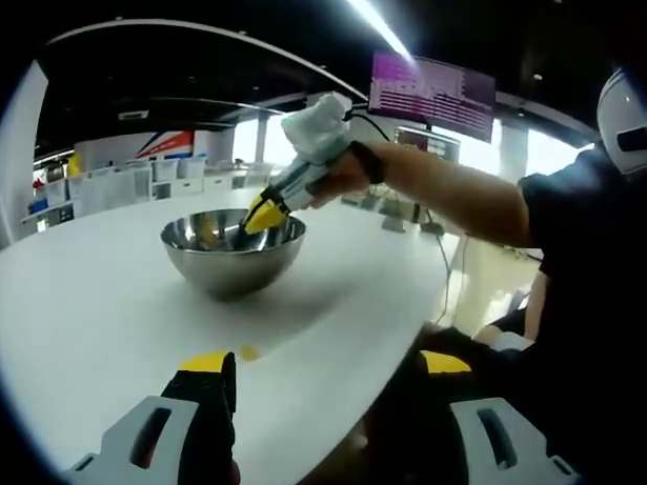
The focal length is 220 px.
The distance between the lens and the surface at x=311, y=324 is 243 millimeters.
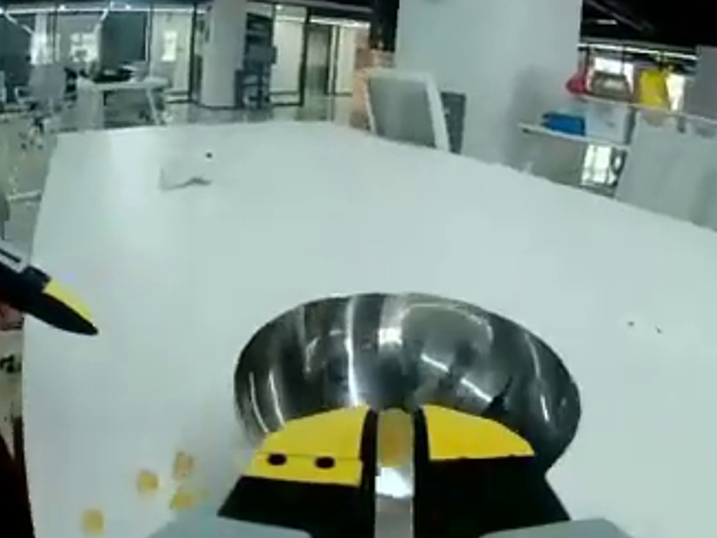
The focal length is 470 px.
The distance between the lens and the surface at x=693, y=424 is 311 millimeters.
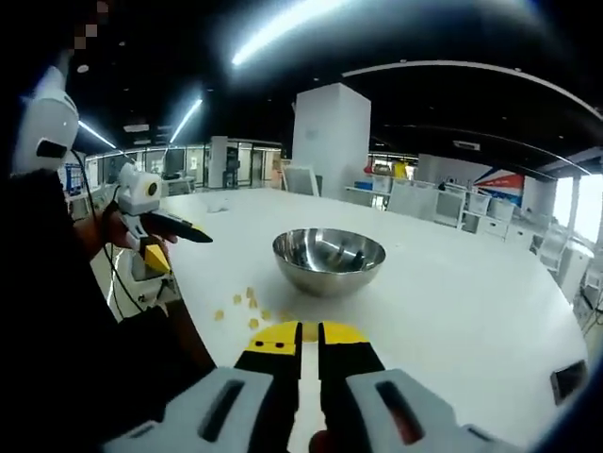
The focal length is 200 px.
The distance between the lens and the surface at x=310, y=106 is 3153 millimeters.
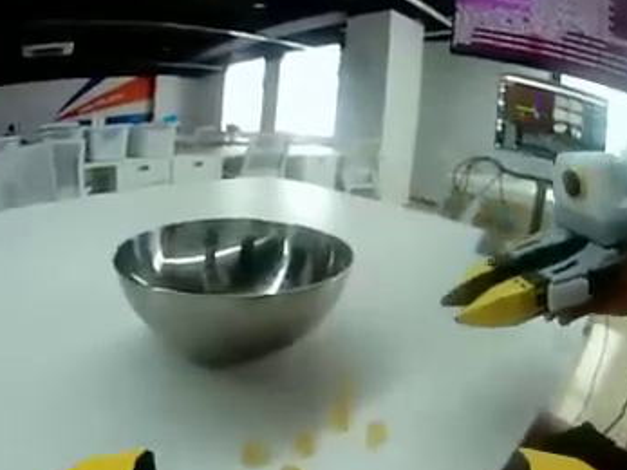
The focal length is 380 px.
The distance between the lens and the surface at x=374, y=230 is 755 millimeters.
